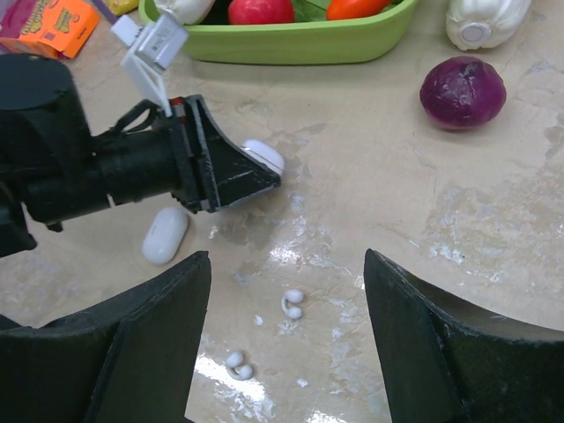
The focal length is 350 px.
How far forward until the jaws are level with the case?
203 mm

The case, left of the hand or right of it?
left

